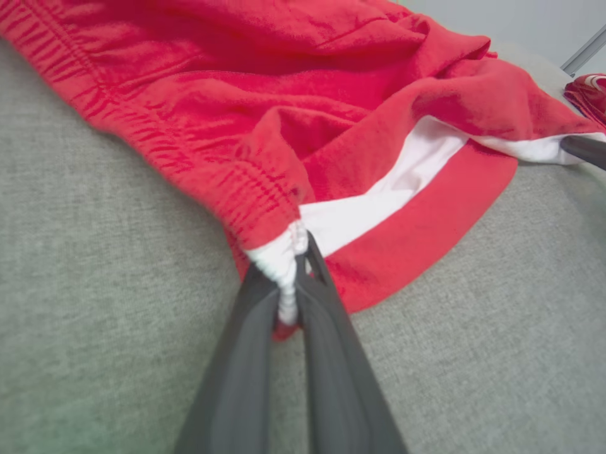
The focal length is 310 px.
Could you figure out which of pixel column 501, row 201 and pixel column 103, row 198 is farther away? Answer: pixel column 501, row 201
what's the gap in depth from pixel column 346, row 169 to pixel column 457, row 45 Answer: 4.7 cm
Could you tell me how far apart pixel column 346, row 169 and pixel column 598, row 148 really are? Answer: 16.8 cm
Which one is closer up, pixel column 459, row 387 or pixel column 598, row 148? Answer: pixel column 459, row 387
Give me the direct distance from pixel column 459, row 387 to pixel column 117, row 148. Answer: 13.9 cm
